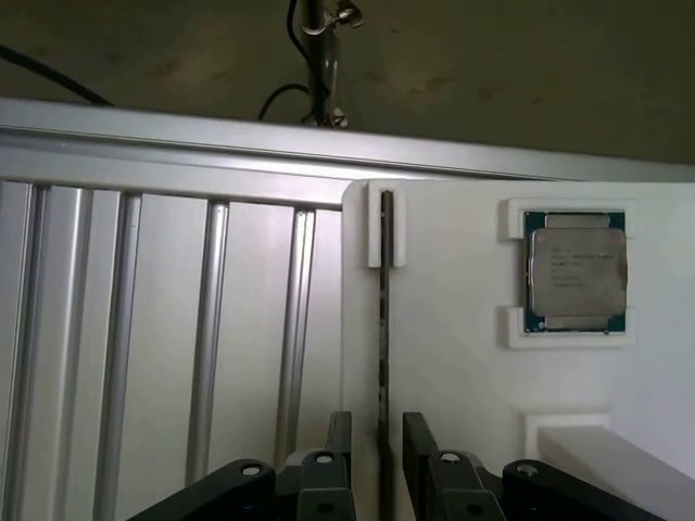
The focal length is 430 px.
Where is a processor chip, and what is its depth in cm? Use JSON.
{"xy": [576, 250], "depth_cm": 18.0}
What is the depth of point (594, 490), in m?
0.085
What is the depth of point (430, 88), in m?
1.075
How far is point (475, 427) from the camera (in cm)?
19.0
